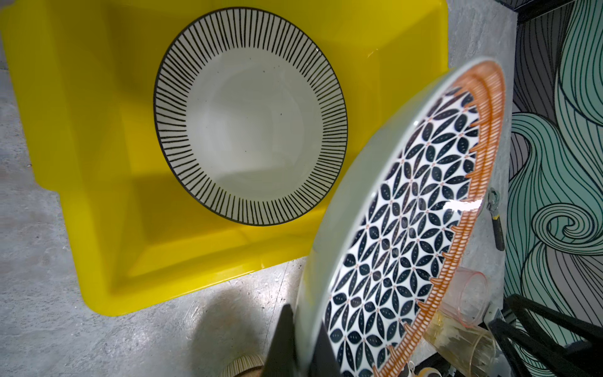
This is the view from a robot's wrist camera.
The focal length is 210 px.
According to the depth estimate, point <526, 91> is 21.8 inches from the camera.
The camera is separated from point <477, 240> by 19.6 inches.
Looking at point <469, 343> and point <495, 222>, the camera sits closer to point <469, 343>.
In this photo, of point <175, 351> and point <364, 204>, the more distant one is point <175, 351>.
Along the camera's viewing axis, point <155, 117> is 6.8 inches out.
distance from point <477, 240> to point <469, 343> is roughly 9.3 inches
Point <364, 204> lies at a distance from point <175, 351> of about 11.2 inches.
